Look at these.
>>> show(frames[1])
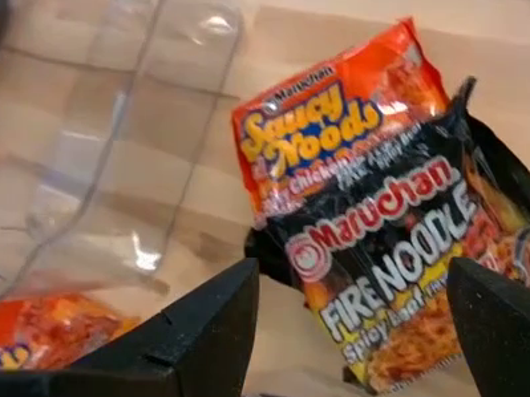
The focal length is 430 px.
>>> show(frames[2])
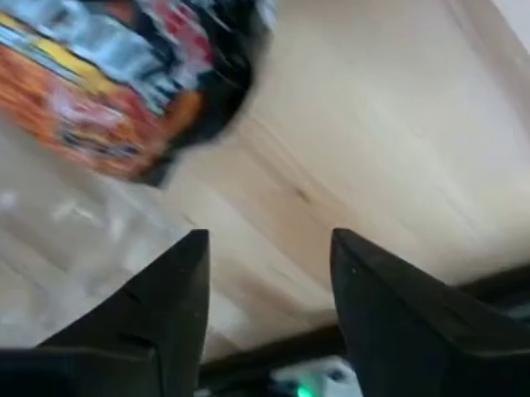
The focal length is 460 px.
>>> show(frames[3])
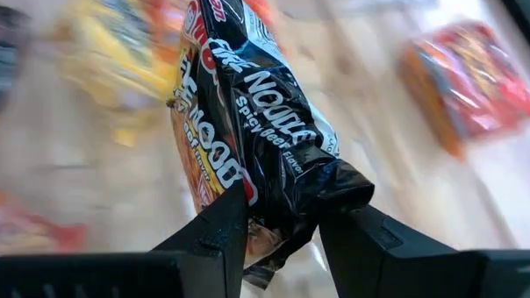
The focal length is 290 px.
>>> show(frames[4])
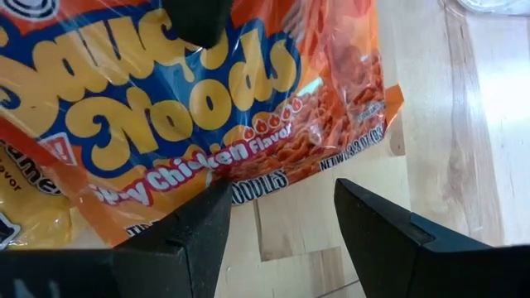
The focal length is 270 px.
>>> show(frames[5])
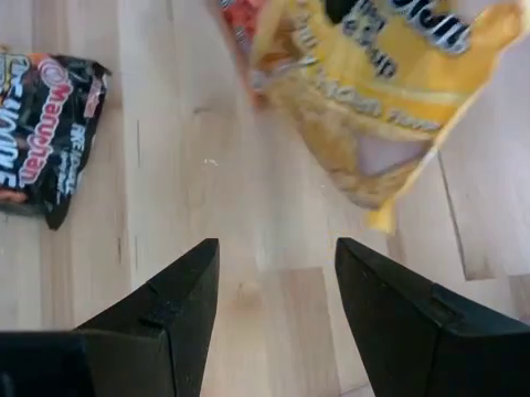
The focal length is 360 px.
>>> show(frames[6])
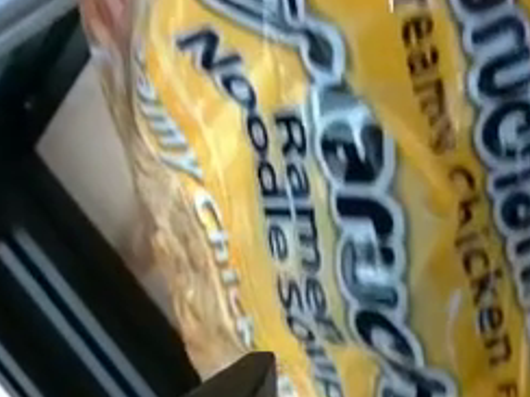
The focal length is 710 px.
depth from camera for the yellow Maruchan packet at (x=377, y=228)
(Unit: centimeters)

9.1 centimetres

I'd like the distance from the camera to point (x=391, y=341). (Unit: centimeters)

9.4 centimetres

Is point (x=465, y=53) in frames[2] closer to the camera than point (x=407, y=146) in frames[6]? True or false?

false

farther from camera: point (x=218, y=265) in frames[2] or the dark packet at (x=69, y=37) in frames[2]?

point (x=218, y=265) in frames[2]

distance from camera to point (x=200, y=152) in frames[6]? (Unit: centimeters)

11.0 centimetres

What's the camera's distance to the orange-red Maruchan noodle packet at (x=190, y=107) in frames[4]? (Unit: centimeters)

8.1 centimetres

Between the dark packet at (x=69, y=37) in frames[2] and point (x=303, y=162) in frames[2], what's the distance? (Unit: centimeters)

10.2 centimetres

